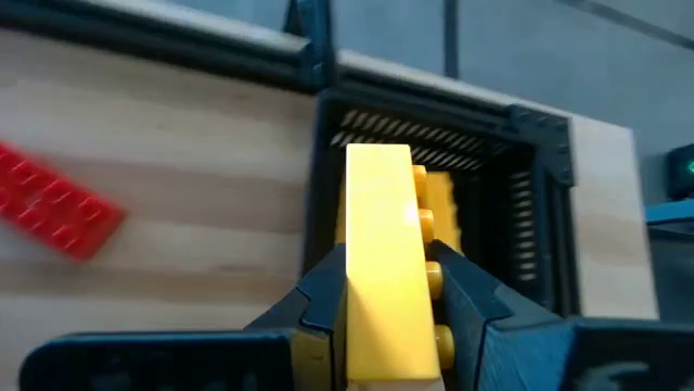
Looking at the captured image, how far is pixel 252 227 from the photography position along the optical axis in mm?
222

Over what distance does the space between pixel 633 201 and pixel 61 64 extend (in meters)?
0.474

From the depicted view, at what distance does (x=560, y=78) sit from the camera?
5.253 feet

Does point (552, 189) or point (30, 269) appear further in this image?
point (552, 189)

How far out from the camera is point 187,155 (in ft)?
0.715

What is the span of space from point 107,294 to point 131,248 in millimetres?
27

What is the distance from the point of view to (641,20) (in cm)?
194.3

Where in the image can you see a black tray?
(542,141)

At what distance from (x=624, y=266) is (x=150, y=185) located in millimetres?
390

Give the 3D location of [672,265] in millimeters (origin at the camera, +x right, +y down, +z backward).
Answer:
(1296, 275, -1414)

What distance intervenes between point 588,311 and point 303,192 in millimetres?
257

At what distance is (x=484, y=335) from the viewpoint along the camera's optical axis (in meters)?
0.062

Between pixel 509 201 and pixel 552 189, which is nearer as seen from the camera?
pixel 509 201

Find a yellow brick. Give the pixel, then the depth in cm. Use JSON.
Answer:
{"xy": [382, 206], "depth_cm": 9.6}

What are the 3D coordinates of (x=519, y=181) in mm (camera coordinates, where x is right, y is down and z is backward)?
(118, -11, -248)

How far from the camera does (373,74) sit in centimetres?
24.5

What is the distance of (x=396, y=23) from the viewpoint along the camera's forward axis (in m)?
1.354

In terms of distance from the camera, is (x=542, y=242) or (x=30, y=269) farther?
(x=542, y=242)

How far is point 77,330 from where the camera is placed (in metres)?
0.181
